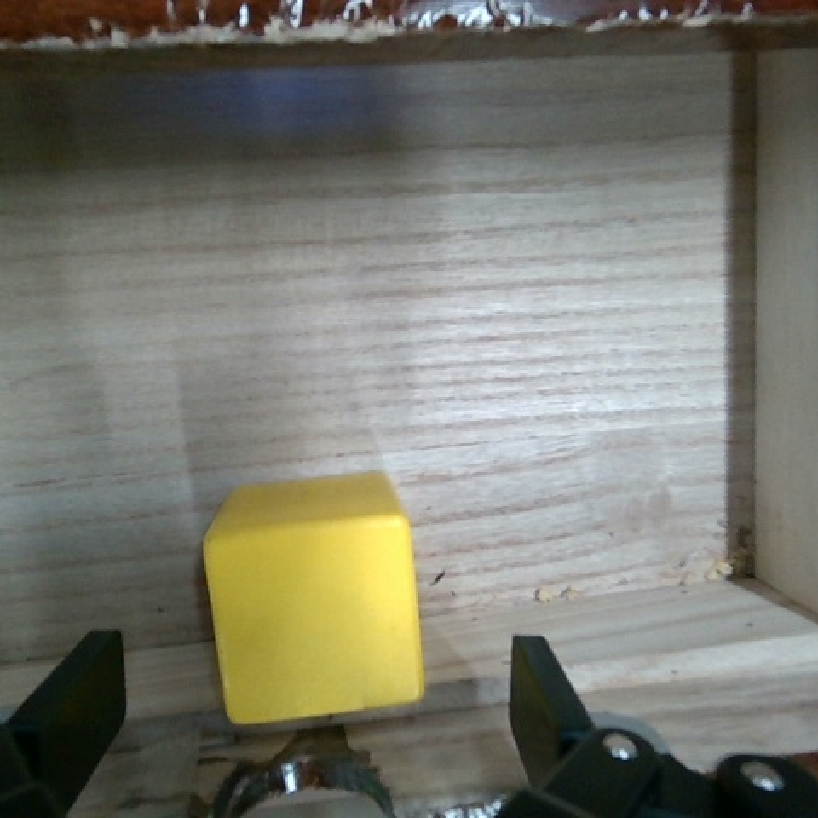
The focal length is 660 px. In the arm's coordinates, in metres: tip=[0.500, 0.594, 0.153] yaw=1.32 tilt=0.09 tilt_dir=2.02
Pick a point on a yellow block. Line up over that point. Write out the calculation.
Yellow block: at (316, 597)
Going straight down, the gripper lands at: (323, 651)
Offset right in the picture: about -0.002 m
Offset up in the picture: about 0.018 m
Picture right, in the arm's axes = (cos(yaw), sin(yaw)) = (cos(1.32), sin(1.32)) = (0.248, 0.969)
Picture up, in the arm's axes = (-sin(yaw), cos(yaw)) = (-0.969, 0.248)
Move = offset right * picture right + offset up * picture up = -0.002 * (0.248, 0.969) + 0.018 * (-0.969, 0.248) = (-0.018, 0.003) m
Goal = tip + move = (0.500, 0.594) + (-0.018, 0.003) = (0.482, 0.597) m
Distance to move = sqrt((-0.018)^2 + 0.003^2) = 0.018 m
Lined up before moving (within 0.02 m)? 0.018 < 0.02, so yes
